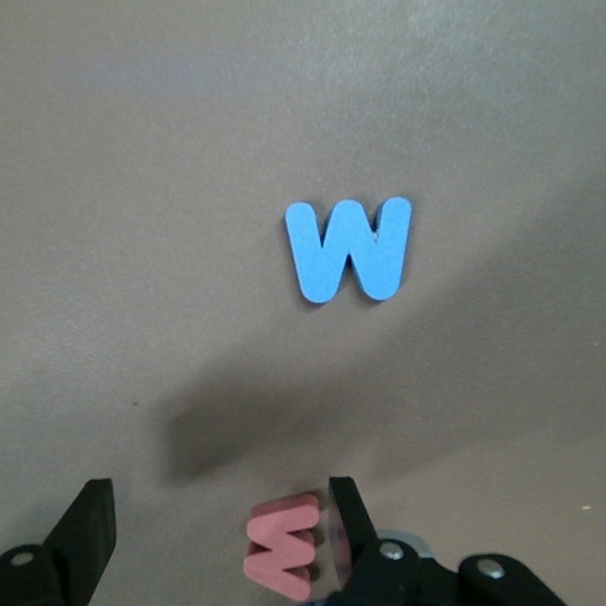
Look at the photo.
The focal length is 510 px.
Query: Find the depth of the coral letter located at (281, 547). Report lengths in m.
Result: 0.175
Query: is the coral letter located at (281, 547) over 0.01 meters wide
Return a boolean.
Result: true
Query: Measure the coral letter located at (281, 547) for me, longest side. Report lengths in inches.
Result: 1.3
